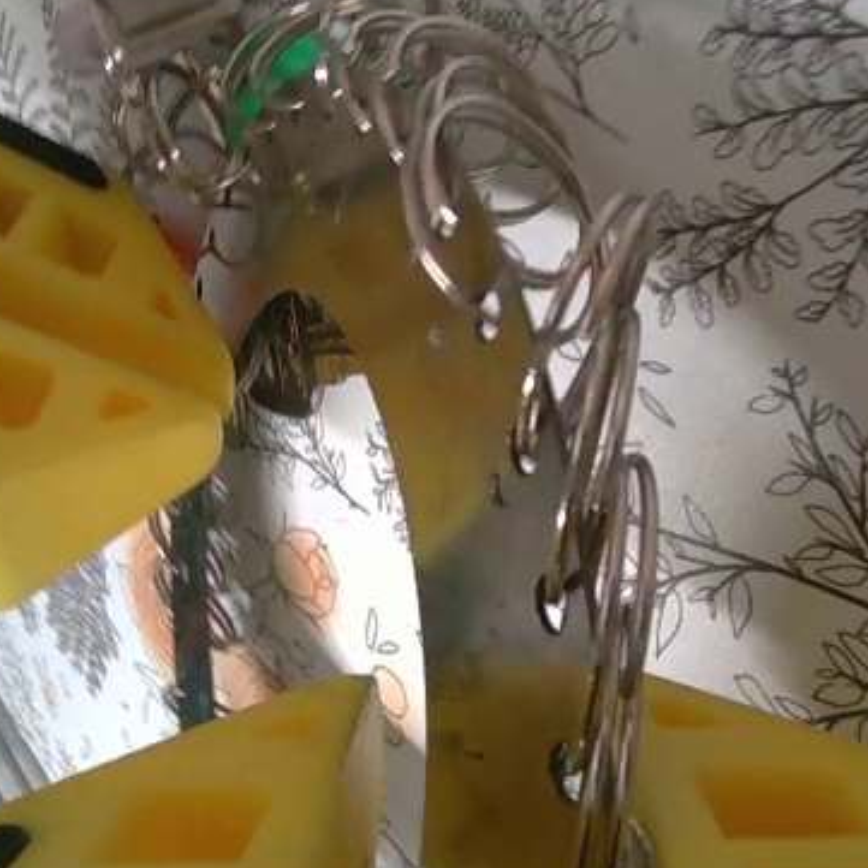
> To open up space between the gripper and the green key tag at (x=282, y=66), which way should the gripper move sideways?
right
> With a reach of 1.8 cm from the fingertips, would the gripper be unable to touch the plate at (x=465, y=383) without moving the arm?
yes
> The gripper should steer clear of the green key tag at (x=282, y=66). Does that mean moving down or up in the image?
down
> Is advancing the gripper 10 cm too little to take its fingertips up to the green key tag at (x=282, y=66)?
no
